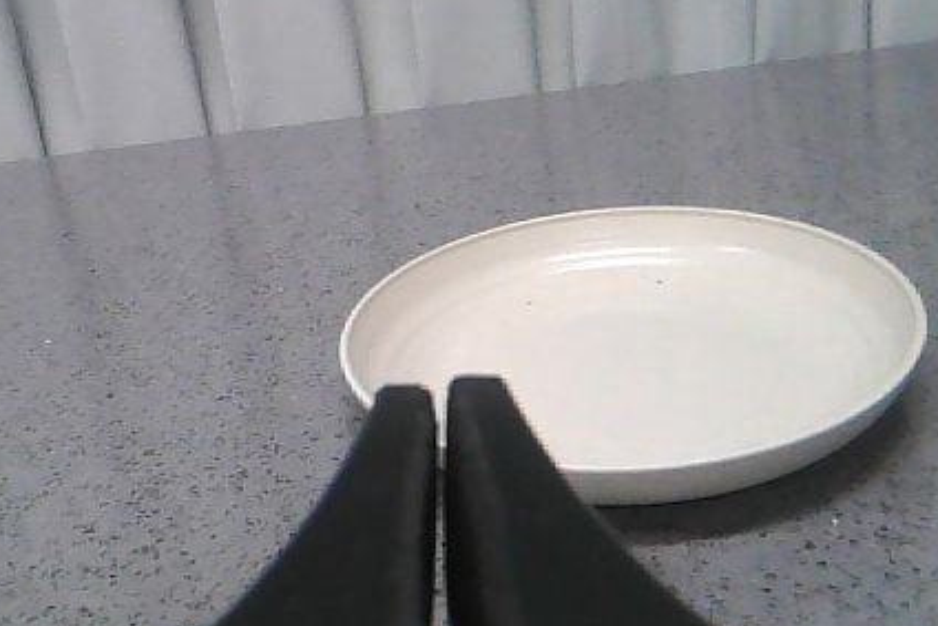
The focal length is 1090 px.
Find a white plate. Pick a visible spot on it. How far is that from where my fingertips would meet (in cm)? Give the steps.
Where the fingertips would meet: at (430, 454), depth ≈ 12.0 cm
White plate: at (689, 352), depth ≈ 39.2 cm
Forward = object depth - fingertip depth = 39.2 - 12.0 = 27.2 cm
Right of the fingertips ≈ 9.3 cm
Down from the fingertips ≈ 3.1 cm
Distance = sqrt(forward^2 + right^2 + down^2) = sqrt(27.2^2 + 9.3^2 + 3.1^2) = 28.9 cm
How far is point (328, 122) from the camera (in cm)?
81.4
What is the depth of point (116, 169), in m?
0.766
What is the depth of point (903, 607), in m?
0.270
